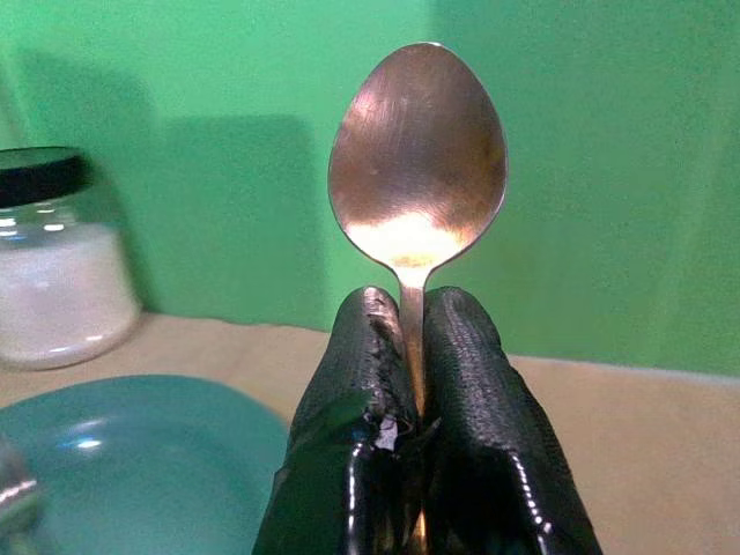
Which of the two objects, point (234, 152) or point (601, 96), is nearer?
point (601, 96)

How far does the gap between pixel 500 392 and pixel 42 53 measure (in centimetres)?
44.0

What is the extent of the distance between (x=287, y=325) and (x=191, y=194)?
0.432 feet

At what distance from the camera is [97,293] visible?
1.189 ft

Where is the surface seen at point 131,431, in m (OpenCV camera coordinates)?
(-0.138, 0.092, 0.271)

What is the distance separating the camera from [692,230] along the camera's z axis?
291 mm

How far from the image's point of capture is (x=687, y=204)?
0.934 ft

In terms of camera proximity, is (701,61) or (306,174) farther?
(306,174)

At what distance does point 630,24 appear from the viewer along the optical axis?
25.4 centimetres

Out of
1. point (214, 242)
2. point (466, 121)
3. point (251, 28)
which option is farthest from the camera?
point (214, 242)

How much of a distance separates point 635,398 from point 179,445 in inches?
11.96

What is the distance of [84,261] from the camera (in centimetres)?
35.0

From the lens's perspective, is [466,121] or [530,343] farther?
[530,343]

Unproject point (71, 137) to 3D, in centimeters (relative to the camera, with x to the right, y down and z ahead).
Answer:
(-24.4, -11.2, 38.2)

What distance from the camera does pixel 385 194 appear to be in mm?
113

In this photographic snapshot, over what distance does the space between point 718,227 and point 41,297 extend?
1.494ft

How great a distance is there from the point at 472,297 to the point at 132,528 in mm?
223

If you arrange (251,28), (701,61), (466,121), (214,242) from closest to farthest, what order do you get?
(466,121) → (701,61) → (251,28) → (214,242)

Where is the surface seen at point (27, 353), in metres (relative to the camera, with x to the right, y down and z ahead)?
(-0.256, 0.059, 0.349)

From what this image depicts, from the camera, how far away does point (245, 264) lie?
1.269 ft

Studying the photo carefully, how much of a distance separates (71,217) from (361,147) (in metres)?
0.32

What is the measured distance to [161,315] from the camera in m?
0.43

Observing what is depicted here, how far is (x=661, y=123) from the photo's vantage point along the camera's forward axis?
270 millimetres
